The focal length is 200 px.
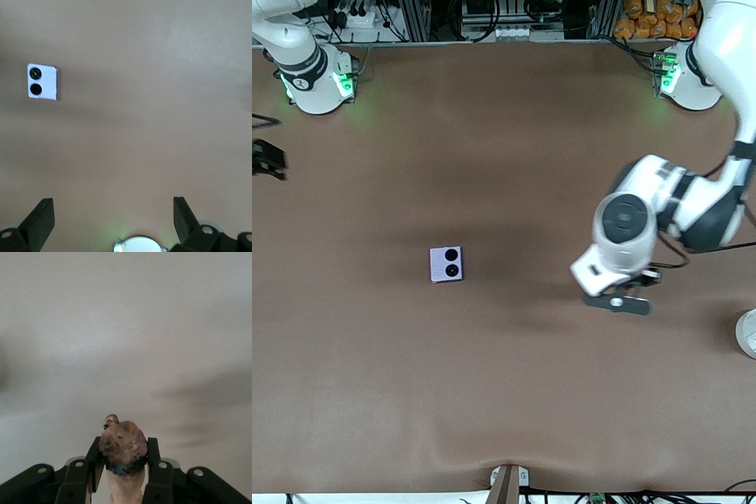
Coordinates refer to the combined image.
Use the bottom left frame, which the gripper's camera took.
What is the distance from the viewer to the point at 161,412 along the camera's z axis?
273 mm

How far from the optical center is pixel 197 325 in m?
0.234

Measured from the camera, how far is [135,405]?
28.1cm

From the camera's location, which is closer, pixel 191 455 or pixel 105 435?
pixel 105 435

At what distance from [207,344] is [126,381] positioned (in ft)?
0.370

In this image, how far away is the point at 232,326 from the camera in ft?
0.734

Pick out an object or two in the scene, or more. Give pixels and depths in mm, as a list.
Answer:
- reddish-brown lion statue (122, 442): 125 mm

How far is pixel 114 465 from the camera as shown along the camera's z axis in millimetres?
125

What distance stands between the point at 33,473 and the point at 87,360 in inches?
7.48

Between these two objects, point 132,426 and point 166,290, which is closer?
point 132,426

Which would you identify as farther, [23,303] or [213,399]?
[23,303]

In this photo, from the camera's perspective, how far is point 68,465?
0.120 meters

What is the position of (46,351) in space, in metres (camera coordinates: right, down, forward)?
(-0.112, -0.038, 0.297)

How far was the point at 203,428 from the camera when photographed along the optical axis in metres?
0.263

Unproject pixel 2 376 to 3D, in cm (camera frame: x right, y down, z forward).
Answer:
(-19.3, -0.3, 33.0)

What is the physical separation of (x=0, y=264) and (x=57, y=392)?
0.188 meters

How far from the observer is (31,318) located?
0.291 meters

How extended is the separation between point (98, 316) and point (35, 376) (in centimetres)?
13.6
